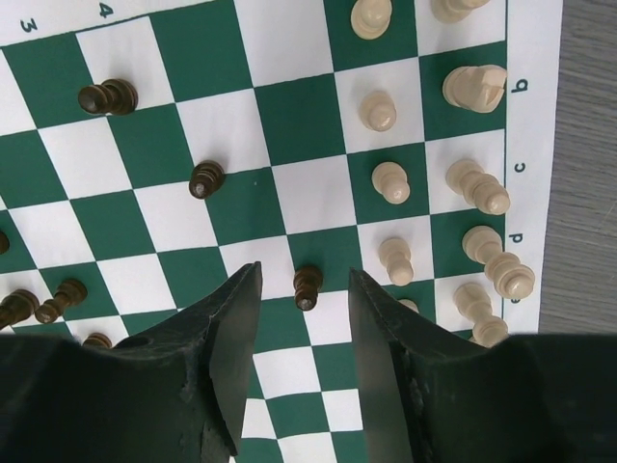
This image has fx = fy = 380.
The dark brown pawn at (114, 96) should sit in the middle of the final image. Adding canvas is not allowed, only trimming: which side, right or left? Right.
Would cropping away the right half of the photo leave the dark brown pawn in it? Yes.
